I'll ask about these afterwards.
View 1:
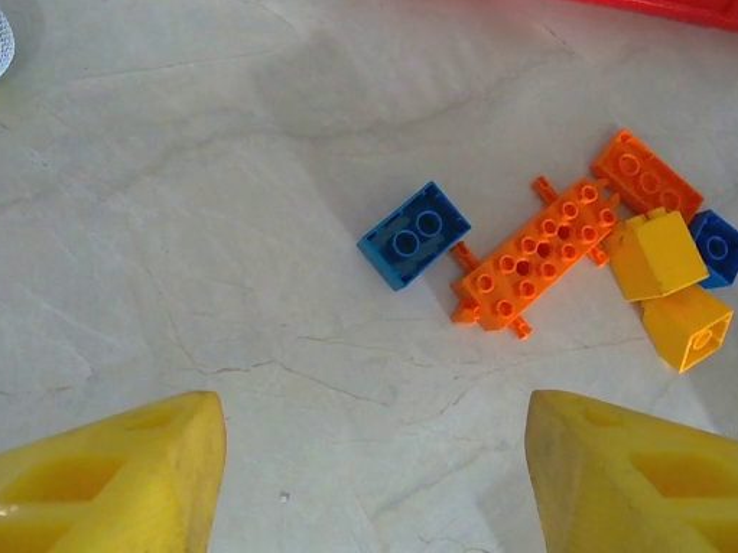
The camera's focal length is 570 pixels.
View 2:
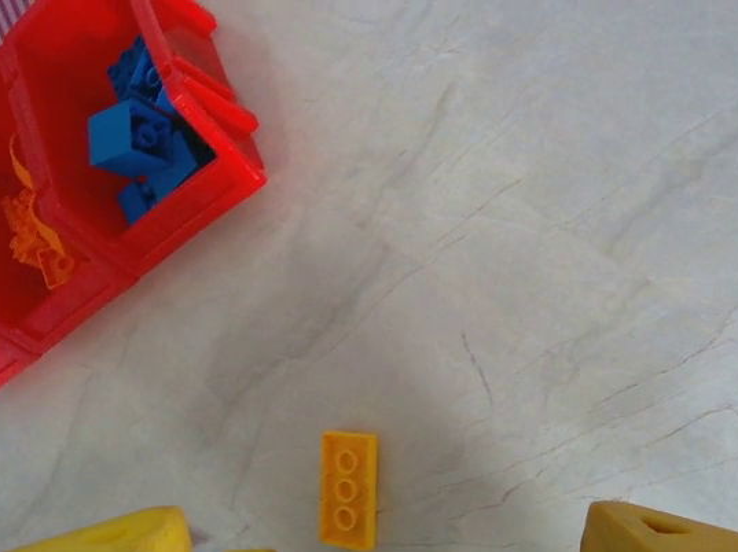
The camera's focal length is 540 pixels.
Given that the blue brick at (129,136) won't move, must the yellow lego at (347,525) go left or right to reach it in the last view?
left
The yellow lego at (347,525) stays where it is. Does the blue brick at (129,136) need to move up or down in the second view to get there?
down
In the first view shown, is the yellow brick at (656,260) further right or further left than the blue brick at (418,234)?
right
